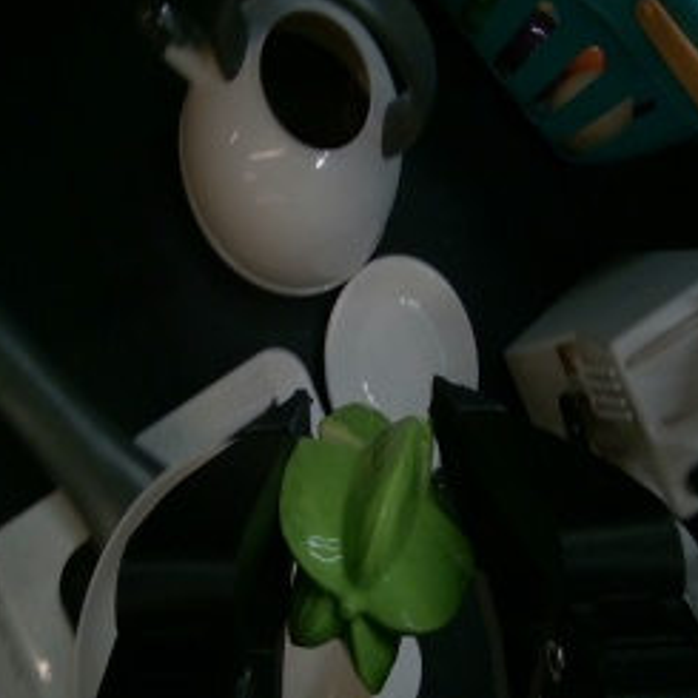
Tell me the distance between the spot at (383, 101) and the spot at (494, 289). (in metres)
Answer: About 0.121 metres.
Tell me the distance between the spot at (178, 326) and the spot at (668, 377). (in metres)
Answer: About 0.231 metres.
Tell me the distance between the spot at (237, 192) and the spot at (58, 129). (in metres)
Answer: About 0.097 metres.
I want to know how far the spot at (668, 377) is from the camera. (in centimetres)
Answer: About 20.0 centimetres.
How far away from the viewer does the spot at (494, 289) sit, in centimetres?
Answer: About 28.4 centimetres.
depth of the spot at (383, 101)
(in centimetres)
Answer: About 21.3 centimetres.
